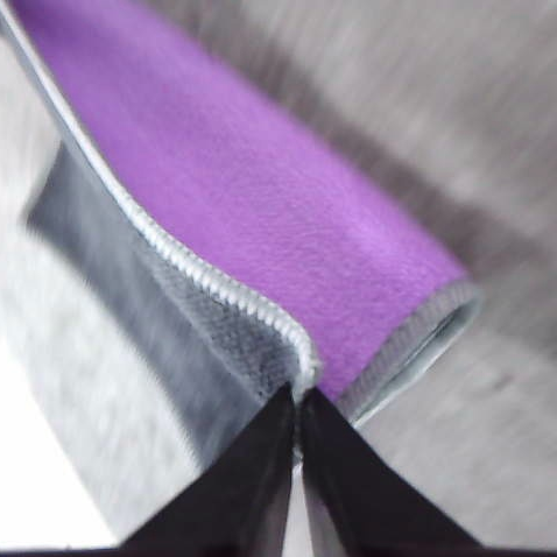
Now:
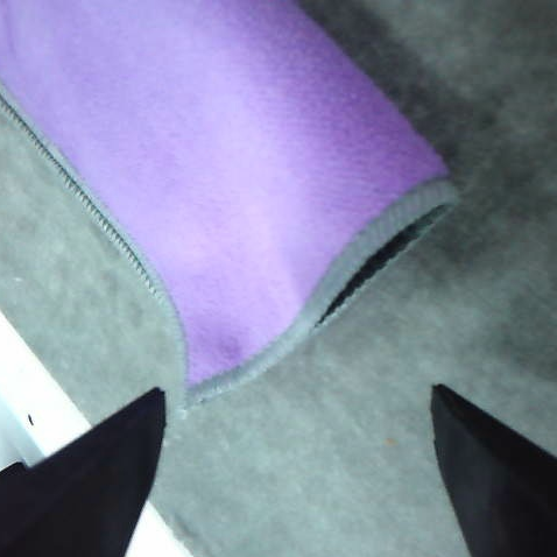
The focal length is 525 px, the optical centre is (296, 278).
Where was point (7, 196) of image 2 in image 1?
[74, 343]
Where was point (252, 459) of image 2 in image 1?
out of view
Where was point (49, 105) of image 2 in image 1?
[116, 282]
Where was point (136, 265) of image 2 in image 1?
[172, 412]
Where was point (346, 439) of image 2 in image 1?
out of view
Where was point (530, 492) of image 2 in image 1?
on the gripper
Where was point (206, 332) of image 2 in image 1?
hidden
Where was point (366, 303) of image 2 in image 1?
hidden
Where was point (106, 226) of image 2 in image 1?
[151, 378]
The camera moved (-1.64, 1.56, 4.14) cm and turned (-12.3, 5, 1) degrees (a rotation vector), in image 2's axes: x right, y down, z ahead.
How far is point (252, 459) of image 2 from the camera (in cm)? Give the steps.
Same point in image 1: out of view, so can't triangulate
Estimated depth ≈ 21.5 cm
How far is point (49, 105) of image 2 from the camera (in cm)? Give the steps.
Same point in image 1: (116, 282)
Lens distortion: small
Without the rotation = (116, 282) rotated by (12.3, -5, -1) degrees = (57, 170)
Disparity in y = 170 − 105 = 65 px
Pixels from centre = 170 − 278 = -108 px
Depth = (focal length × move down − pixels from centre × move ahead) / disparity = (525 × 1.56 − (-108) × 4.14) / 65 = (819 − (-447.12)) / 65 = 1266.12 / 65 = 19.5 cm
